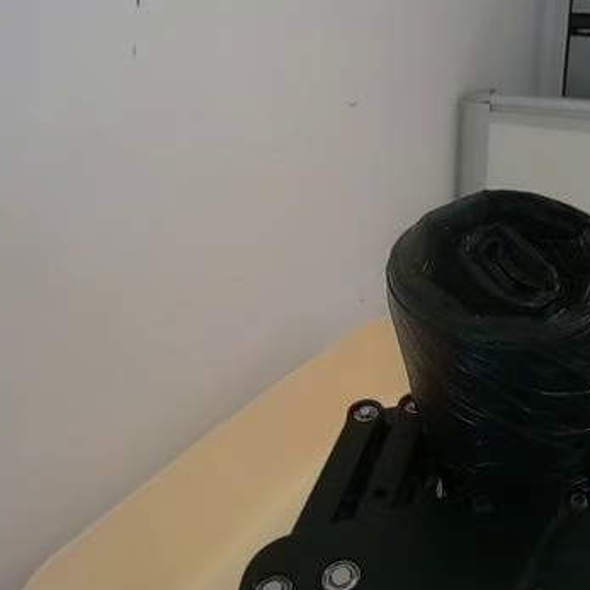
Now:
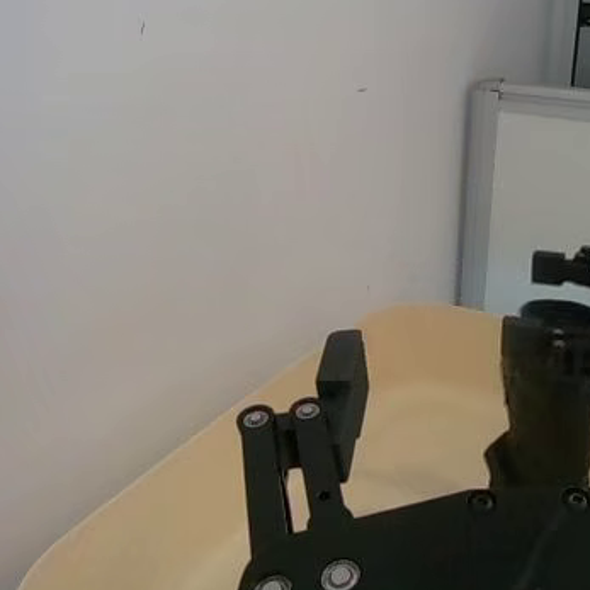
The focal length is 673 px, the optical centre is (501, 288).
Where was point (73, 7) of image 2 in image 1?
[67, 32]
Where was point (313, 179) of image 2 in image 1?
[306, 193]
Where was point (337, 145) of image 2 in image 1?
[329, 159]
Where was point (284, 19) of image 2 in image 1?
[275, 37]
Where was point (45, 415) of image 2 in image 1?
[42, 431]
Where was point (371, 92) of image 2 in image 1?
[362, 106]
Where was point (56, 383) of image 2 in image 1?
[53, 399]
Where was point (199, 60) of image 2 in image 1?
[191, 79]
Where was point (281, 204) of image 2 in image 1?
[274, 218]
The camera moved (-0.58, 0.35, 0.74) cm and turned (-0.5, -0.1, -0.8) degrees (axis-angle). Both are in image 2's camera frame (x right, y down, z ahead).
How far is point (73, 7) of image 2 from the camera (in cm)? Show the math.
Same point in image 1: (67, 32)
Lens distortion: too large to triangulate
Depth: about 32.4 cm
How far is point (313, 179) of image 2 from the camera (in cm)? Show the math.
Same point in image 1: (306, 193)
Lens distortion: small
Without the rotation = (306, 193) rotated by (0.5, 0.1, 0.8) degrees = (308, 184)
Disparity in x = 308 - 313 = -5 px, too small to triangulate
Depth: about 54.5 cm
